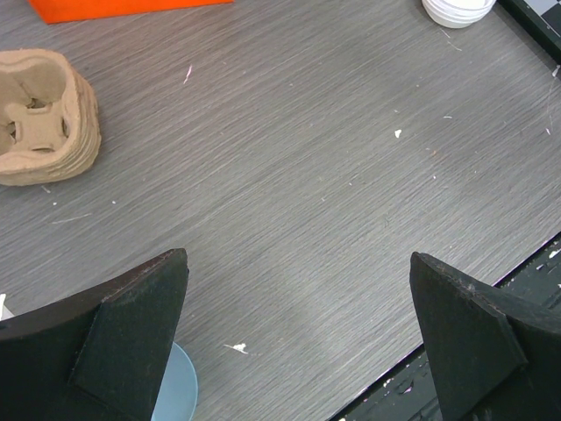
What's the distance from the claw tips to the brown pulp cup carrier? (Unit: inches)

13.1

